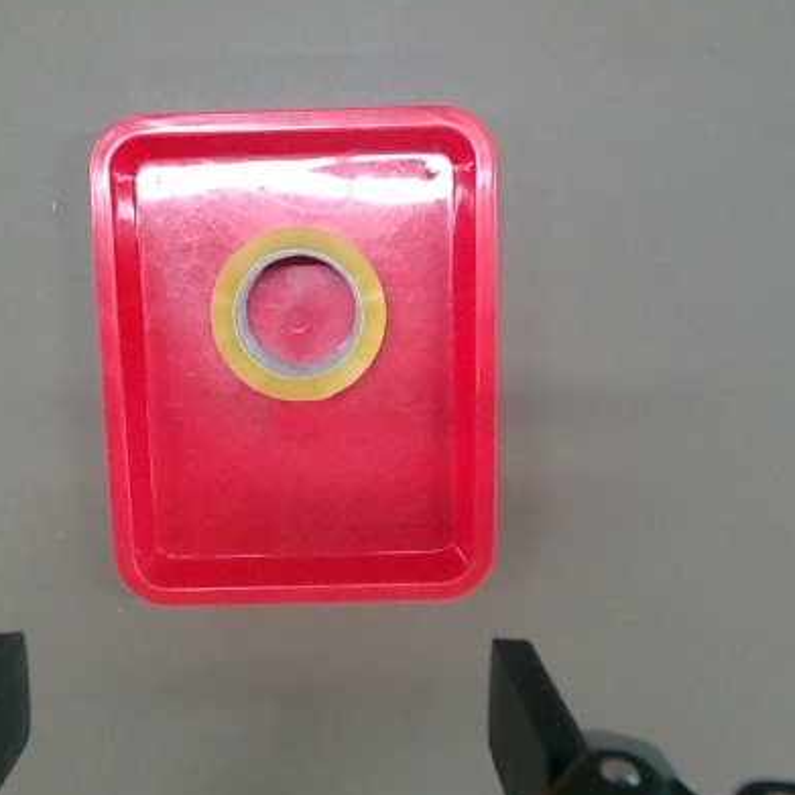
the tape width (real) = 4.4 in
depth of the tape = 19.8 in
est. distance the tape at (x=364, y=336) to the tray at (x=273, y=491) = 5.6 in
